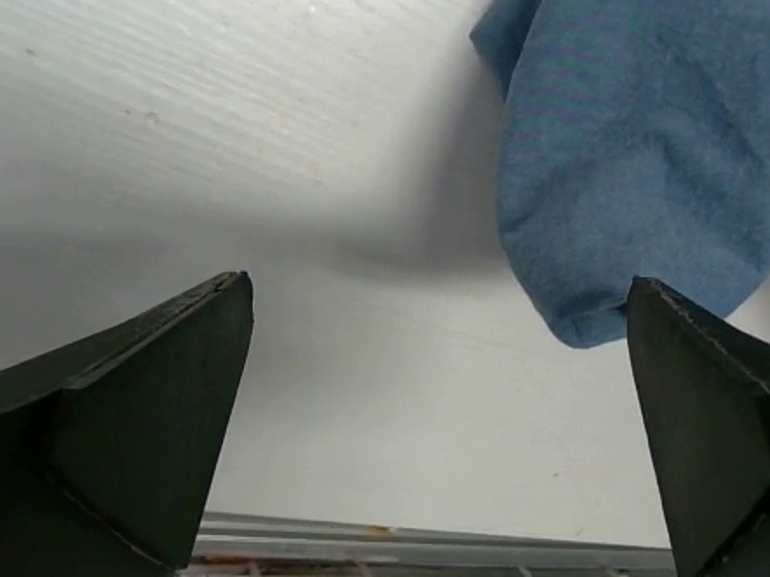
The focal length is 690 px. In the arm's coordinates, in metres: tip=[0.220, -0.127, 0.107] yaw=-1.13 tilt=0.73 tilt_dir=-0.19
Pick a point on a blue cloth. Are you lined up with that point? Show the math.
Blue cloth: at (753, 51)
Spot straight below the gripper: (311, 184)
Error right in the picture ~ 0.144 m
Error up in the picture ~ 0.043 m
Picture right, in the arm's axes = (cos(yaw), sin(yaw)) = (cos(-1.13), sin(-1.13)) = (0.427, -0.904)
Picture up, in the arm's axes = (-sin(yaw), cos(yaw)) = (0.904, 0.427)
Move = error right * picture right + error up * picture up = 0.144 * (0.427, -0.904) + 0.043 * (0.904, 0.427) = (0.100, -0.112) m
Goal = tip + move = (0.220, -0.127) + (0.100, -0.112) = (0.320, -0.239) m
Distance to move = sqrt(0.100**2 + (-0.112)**2) = 0.150 m
Lined up (within 0.02 m)? 0.150 >= 0.02, so no
